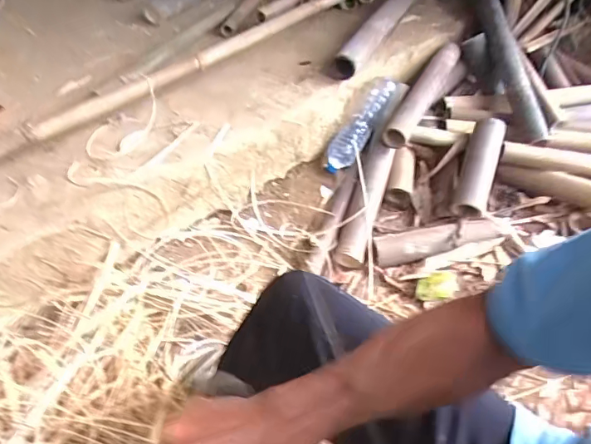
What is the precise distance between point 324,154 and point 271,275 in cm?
41.5

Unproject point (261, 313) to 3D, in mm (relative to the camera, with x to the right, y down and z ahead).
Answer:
(-44, 119, 614)

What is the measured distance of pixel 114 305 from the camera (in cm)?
95.1

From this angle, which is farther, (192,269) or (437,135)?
(437,135)

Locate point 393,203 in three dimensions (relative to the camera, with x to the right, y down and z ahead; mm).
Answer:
(276, -52, 1314)

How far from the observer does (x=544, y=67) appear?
170.9 centimetres

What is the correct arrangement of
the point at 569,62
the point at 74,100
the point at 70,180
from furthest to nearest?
the point at 569,62, the point at 74,100, the point at 70,180

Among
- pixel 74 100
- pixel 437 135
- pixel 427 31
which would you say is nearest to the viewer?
pixel 74 100

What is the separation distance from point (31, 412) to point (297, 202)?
784mm

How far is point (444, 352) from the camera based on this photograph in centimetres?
39.2

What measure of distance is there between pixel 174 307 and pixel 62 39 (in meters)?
0.912

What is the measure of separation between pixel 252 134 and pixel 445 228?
21.70 inches

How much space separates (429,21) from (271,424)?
1.581 metres

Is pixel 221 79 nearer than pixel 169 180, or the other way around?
pixel 169 180

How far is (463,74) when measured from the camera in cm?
165.8

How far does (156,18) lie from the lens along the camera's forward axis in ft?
4.843

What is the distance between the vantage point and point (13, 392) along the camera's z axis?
0.796m

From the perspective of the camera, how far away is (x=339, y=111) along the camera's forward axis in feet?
4.417

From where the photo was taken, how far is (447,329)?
15.75 inches

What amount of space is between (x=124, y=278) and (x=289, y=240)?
0.420m

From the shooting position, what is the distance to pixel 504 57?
1.608m

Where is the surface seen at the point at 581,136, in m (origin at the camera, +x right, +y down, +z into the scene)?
(0.861, -0.256, 1.412)
